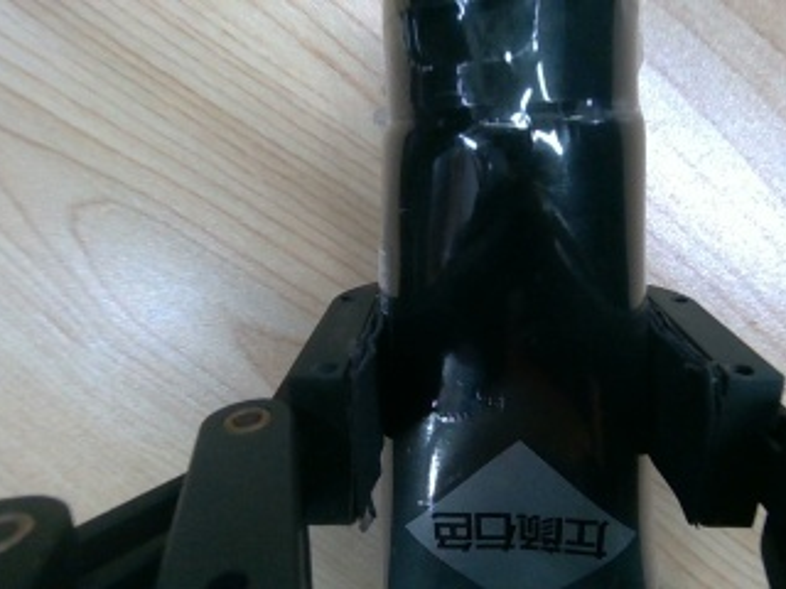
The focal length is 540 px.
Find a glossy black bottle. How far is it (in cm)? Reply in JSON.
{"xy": [512, 288], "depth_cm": 7.6}
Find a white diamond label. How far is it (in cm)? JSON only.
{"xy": [517, 528], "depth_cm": 8.0}
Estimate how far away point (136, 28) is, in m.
0.10
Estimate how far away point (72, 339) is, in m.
0.12
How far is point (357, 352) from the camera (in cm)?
7.6
